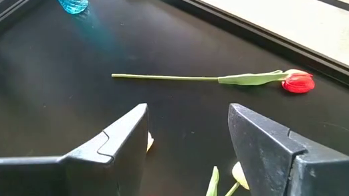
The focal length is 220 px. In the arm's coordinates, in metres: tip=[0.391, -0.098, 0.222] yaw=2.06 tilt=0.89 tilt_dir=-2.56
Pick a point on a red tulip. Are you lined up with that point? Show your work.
Red tulip: at (296, 80)
Spot straight below the gripper: (198, 169)
Gap right in the image ≈ 0.161 m
Gap up in the image ≈ 0.123 m
Image right, in the arm's axes = (cos(yaw), sin(yaw)) = (cos(2.06), sin(2.06)) = (-0.470, 0.883)
Image up, in the arm's axes = (-sin(yaw), cos(yaw)) = (-0.883, -0.470)
Move = gap right × image right + gap up × image up = 0.161 × (-0.470, 0.883) + 0.123 × (-0.883, -0.470) = (-0.184, 0.084) m
Target = tip + move = (0.391, -0.098) + (-0.184, 0.084) = (0.207, -0.014) m
Distance to move = √((-0.184)² + 0.084²) = 0.202 m
Lined up (within 0.02 m)? 0.202 ≥ 0.02, so no
